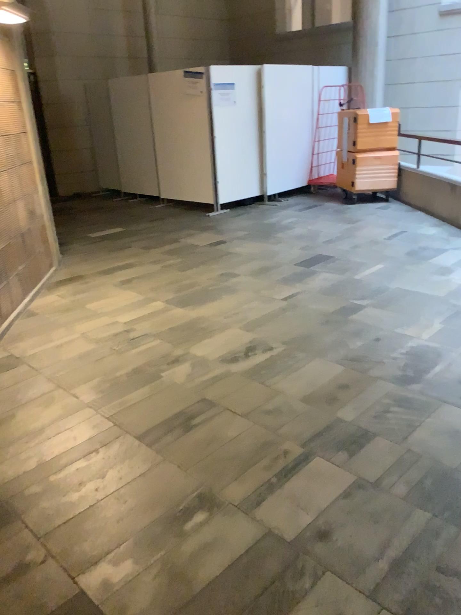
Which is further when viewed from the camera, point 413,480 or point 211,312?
point 211,312

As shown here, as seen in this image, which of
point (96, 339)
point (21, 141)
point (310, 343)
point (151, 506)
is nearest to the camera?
point (151, 506)

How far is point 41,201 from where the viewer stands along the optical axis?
15.8 ft

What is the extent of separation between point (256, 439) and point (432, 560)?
2.91ft

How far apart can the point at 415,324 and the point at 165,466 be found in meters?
2.04

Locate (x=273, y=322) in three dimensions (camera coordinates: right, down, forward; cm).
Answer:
(31, 15, 361)

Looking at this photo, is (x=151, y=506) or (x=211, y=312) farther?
(x=211, y=312)

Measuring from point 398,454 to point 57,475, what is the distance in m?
1.47

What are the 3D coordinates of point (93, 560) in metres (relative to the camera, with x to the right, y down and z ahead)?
(-0.47, 0.90, 1.78)

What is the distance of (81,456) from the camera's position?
2312mm

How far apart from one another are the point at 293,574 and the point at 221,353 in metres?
1.66

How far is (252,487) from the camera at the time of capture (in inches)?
81.3

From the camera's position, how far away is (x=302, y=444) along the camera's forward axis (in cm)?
231

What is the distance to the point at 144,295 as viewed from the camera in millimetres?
4270

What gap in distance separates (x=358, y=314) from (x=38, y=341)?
2.25 metres

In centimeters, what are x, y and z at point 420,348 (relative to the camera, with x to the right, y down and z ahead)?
(116, 29, 312)

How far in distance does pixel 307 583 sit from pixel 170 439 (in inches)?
37.8

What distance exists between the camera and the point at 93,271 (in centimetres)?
492

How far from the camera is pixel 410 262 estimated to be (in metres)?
4.67

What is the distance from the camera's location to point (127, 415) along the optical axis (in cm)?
262

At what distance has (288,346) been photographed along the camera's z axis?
325 cm

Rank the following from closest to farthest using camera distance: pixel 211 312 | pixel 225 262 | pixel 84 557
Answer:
pixel 84 557
pixel 211 312
pixel 225 262
